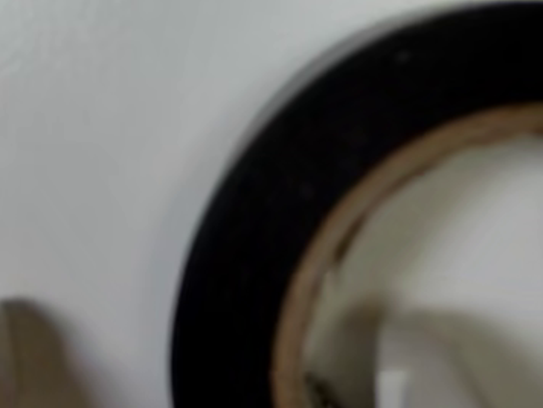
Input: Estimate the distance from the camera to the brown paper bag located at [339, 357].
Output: not in view
Input: The black tape roll located at [238, 341] — depth?
Output: 0.089 meters
Input: 0.052 meters — is pixel [37, 385] closer than that to the camera? Return a boolean.
Output: false
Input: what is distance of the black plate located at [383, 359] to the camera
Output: can't see any black plate
